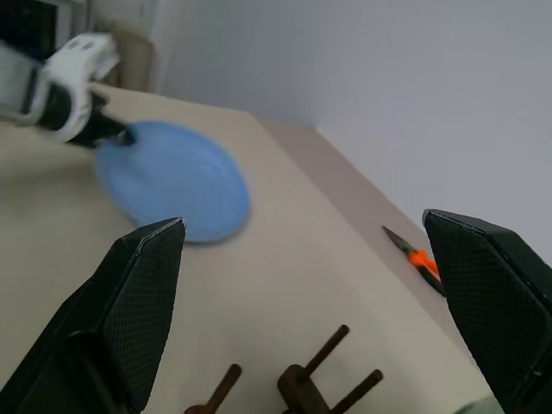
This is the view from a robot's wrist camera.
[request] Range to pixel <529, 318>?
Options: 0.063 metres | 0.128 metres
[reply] 0.063 metres
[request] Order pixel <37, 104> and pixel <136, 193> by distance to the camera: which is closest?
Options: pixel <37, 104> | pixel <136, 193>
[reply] pixel <37, 104>
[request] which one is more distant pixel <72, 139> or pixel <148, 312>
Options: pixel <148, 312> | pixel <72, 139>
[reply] pixel <72, 139>
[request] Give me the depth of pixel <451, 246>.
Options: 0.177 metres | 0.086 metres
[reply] 0.086 metres
